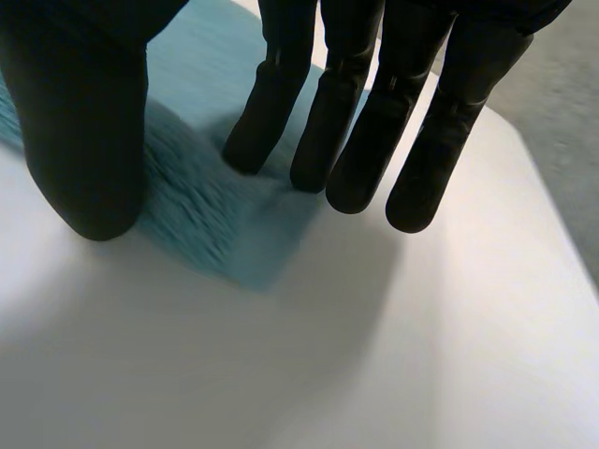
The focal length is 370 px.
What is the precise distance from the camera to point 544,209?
326 millimetres

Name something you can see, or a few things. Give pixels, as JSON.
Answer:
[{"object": "towel", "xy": [201, 215]}]

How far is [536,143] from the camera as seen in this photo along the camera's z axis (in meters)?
0.58

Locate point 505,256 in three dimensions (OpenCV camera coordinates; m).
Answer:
(0.129, 0.022, 0.225)

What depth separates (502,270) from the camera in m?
0.21

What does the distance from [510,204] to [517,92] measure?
0.36 m

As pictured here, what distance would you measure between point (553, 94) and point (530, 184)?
0.912 ft

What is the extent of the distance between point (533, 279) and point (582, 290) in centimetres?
5.1

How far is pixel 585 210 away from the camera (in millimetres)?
607

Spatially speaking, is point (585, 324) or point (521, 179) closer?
point (585, 324)

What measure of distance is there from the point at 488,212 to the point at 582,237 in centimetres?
52.0

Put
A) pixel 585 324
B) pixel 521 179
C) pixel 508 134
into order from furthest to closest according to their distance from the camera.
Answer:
pixel 508 134, pixel 521 179, pixel 585 324

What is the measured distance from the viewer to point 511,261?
0.23 m

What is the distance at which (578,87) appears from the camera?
525 mm

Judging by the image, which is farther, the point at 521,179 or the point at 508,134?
the point at 508,134

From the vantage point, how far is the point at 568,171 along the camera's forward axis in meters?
0.58

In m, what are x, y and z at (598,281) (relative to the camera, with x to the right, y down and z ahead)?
(0.548, 0.108, 0.662)

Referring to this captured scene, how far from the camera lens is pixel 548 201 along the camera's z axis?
0.35 meters
